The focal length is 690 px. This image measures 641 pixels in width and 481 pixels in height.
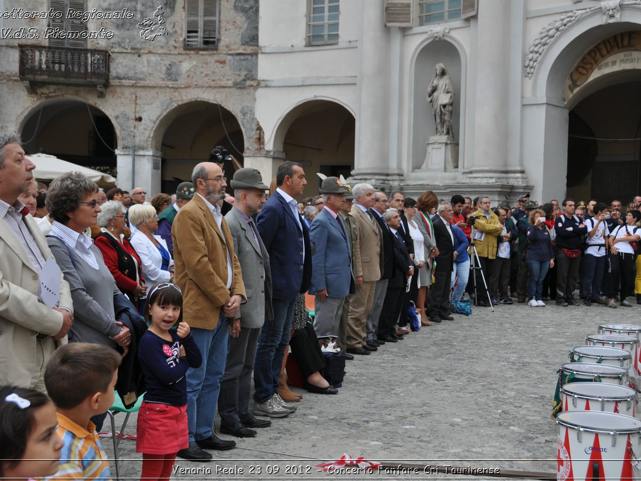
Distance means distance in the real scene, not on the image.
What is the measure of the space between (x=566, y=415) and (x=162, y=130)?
20031 mm

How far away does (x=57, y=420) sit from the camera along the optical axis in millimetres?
2235

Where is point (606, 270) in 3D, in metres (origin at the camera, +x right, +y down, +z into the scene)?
(5.34, 0.56, 12.64)

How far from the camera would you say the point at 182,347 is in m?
4.09

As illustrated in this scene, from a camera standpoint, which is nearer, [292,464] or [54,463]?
[54,463]

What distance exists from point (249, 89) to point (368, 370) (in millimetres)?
15443

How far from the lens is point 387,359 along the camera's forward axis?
7914mm

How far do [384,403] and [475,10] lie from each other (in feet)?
43.4

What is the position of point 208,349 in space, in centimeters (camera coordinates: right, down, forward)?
(-76, 73, 464)

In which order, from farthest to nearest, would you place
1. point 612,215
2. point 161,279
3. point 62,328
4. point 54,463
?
point 612,215
point 161,279
point 62,328
point 54,463

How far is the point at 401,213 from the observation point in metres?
9.73

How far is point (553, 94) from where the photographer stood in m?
16.5

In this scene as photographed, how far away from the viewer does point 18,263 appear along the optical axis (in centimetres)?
330

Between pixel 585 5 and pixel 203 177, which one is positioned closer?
pixel 203 177

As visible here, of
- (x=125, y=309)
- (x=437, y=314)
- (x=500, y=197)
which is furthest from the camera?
(x=500, y=197)

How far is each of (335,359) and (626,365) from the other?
8.42 feet

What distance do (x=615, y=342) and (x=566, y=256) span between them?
674 cm

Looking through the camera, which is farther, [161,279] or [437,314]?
[437,314]

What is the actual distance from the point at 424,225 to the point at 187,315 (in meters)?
6.22

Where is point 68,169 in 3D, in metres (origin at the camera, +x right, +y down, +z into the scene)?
(-5.51, -1.55, 15.11)

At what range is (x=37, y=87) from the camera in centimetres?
2184

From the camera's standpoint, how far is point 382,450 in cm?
483

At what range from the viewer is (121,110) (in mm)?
21999
